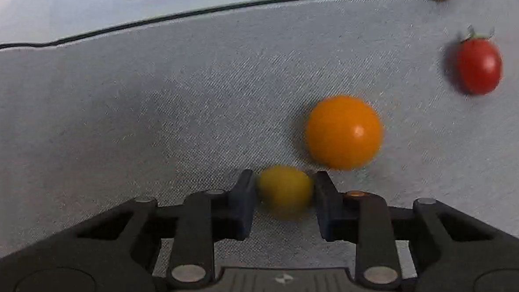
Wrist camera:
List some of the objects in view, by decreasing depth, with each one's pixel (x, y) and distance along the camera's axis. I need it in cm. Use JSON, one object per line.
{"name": "red tomato", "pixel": [479, 63], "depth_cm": 17.0}
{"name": "orange fruit", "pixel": [342, 132], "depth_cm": 15.4}

